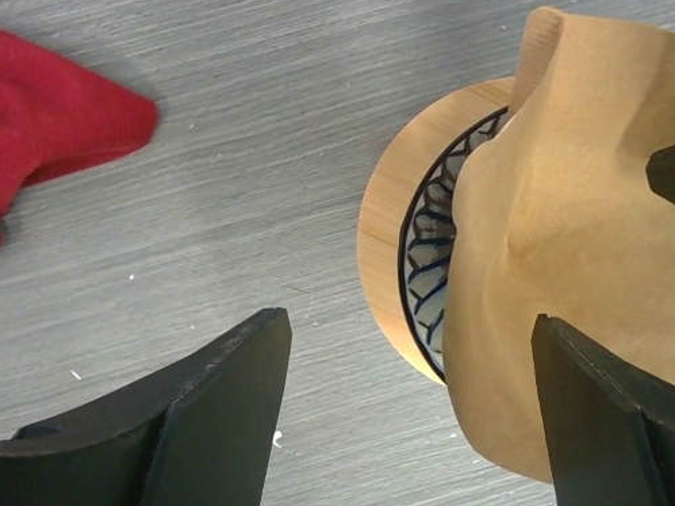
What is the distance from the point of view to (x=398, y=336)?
21.1 cm

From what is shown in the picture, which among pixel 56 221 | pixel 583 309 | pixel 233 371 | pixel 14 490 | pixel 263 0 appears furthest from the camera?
pixel 56 221

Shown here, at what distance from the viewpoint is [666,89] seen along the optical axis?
130 mm

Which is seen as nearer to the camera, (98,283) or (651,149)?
(651,149)

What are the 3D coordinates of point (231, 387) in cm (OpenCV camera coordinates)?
(-1.8, 2.4, 10.8)

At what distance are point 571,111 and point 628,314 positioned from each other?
6.2 cm

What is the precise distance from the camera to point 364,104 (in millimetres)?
340

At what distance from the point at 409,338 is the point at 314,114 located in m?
0.18

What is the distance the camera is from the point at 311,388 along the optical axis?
364 mm

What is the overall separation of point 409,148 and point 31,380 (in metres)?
0.29

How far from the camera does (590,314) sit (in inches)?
6.22

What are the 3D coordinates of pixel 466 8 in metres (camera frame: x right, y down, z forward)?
(0.075, -0.141, 0.330)

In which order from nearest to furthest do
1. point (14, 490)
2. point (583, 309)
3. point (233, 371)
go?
1. point (14, 490)
2. point (233, 371)
3. point (583, 309)

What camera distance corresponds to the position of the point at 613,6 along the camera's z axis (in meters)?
0.32

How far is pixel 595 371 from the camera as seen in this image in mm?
96

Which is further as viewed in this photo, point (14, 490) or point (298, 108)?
point (298, 108)

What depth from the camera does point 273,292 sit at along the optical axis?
35.7 centimetres

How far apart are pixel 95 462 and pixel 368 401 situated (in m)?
0.31

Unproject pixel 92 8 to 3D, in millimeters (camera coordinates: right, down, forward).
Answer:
(-133, -135, 341)

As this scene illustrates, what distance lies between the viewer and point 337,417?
36.6 cm

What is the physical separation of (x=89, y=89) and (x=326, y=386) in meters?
0.21

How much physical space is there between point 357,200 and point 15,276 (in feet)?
0.67
